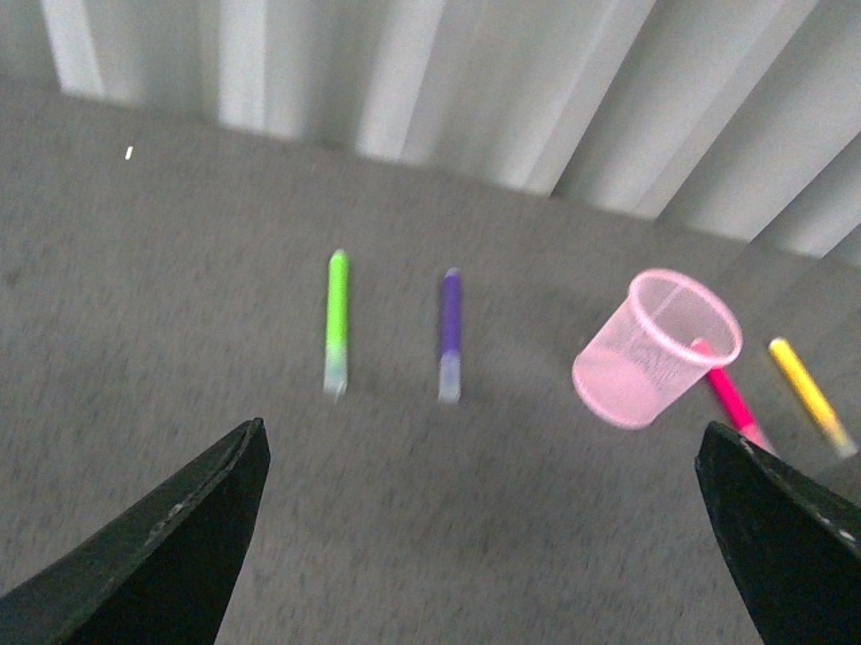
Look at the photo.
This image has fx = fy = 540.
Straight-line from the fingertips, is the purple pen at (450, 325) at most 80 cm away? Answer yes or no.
yes
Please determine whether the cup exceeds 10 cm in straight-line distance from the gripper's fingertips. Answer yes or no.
yes
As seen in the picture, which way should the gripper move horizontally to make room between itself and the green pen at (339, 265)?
right
